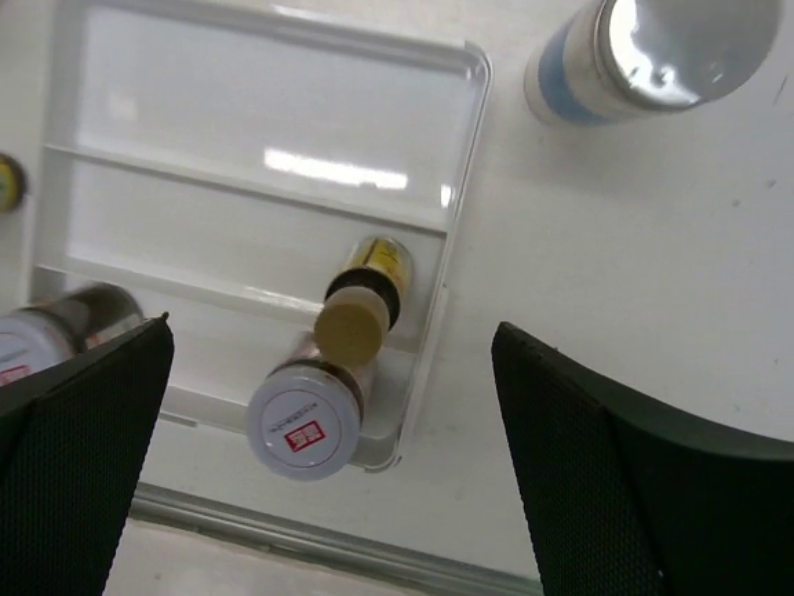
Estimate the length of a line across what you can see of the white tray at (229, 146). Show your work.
Actual span ≈ 27.6 cm
Edge pixels: (202, 423), (279, 10)
Apparent span = √((279 - 202)² + (423 - 10)²) = 420 px
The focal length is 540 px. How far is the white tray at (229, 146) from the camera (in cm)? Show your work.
Distance from the camera = focal length × actual span / apparent span = 540 × 27.6 / 420 = 35.5 cm
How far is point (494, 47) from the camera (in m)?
0.332
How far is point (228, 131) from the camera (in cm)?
35.7
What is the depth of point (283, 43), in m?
0.342
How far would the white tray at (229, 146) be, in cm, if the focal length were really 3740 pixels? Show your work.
Distance from the camera = focal length × actual span / apparent span = 3740 × 27.6 / 420 = 245.8 cm
